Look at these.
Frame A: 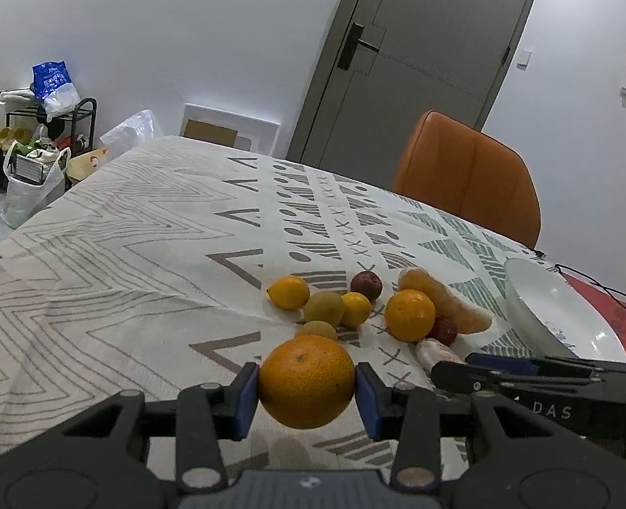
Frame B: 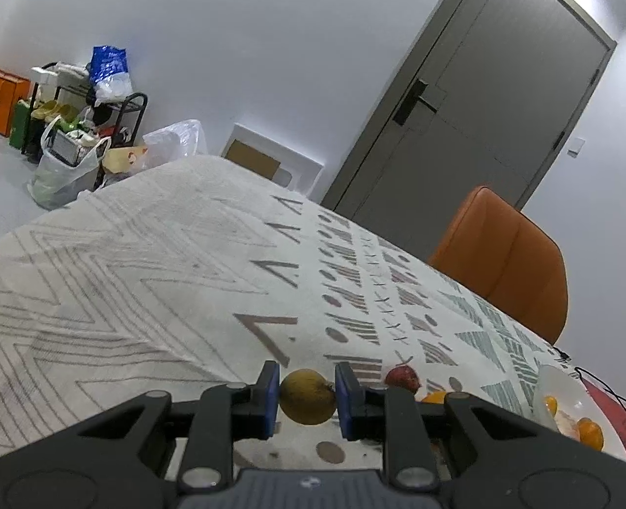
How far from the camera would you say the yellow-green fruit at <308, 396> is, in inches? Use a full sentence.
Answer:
The yellow-green fruit at <308, 396> appears at a camera distance of 4.9 inches.
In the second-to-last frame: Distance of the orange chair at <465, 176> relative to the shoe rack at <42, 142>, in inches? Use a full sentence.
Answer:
A straight line from the shoe rack at <42, 142> to the orange chair at <465, 176> would be 67.5 inches long.
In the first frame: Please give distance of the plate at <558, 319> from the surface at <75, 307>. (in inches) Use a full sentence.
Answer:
The direct distance between the plate at <558, 319> and the surface at <75, 307> works out to 19.9 inches.
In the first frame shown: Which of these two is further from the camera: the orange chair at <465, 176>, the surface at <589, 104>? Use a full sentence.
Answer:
Of the orange chair at <465, 176> and the surface at <589, 104>, the one sitting further away is the surface at <589, 104>.
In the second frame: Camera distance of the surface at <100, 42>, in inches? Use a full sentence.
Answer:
In camera coordinates, the surface at <100, 42> has a depth of 56.0 inches.
